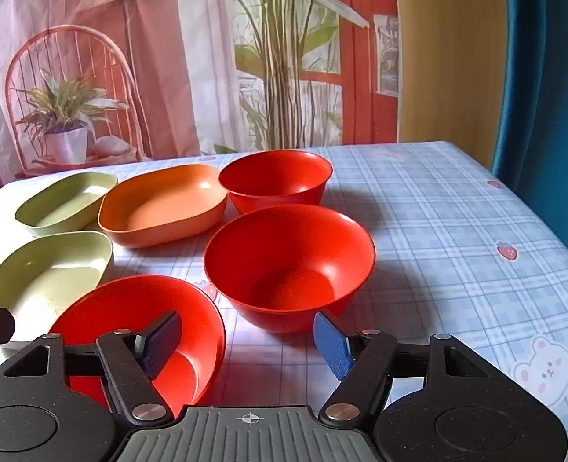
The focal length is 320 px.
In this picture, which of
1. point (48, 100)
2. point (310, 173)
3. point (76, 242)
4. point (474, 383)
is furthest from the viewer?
point (48, 100)

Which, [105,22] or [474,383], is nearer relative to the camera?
[474,383]

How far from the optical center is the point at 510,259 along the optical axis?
0.884 ft

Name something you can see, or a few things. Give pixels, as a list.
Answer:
- red bowl (139, 318)

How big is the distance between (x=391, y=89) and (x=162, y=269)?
0.491 metres

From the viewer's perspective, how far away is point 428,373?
6.9 cm

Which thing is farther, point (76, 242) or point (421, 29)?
point (421, 29)

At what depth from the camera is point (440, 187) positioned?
39.7 cm

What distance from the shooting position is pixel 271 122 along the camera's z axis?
1.976 ft

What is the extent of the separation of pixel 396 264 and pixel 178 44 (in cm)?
53.1

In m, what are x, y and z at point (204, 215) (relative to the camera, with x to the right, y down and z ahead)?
(-0.076, -0.015, 0.308)

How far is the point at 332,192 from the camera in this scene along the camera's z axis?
0.395m

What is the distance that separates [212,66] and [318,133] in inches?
9.20

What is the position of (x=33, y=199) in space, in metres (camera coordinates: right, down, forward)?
(-0.362, -0.050, 0.376)

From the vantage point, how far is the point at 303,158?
371 millimetres

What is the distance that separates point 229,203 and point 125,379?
0.322 metres

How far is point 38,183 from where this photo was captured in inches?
20.36

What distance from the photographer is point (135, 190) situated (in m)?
0.391
